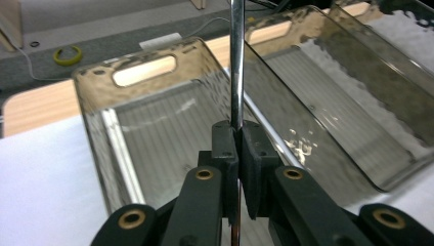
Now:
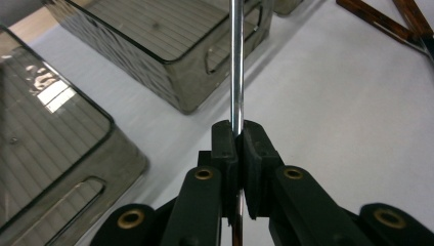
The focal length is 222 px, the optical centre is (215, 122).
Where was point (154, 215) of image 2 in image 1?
on the gripper
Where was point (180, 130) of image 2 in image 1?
hidden
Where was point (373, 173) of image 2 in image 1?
out of view
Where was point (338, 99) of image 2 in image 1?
out of view
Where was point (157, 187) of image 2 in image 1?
out of view
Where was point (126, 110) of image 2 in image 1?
hidden
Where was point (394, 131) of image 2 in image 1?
out of view
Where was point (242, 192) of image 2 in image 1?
on the gripper
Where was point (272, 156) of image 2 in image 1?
on the gripper
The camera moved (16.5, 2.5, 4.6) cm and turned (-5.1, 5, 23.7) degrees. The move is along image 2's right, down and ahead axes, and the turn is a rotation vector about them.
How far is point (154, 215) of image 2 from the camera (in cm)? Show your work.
Same point in image 1: it moves with the camera, so can't triangulate
Depth by eye ≈ 5.8 cm
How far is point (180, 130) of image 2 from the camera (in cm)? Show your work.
Same point in image 1: hidden, so can't triangulate
Depth by eye ≈ 21.7 cm
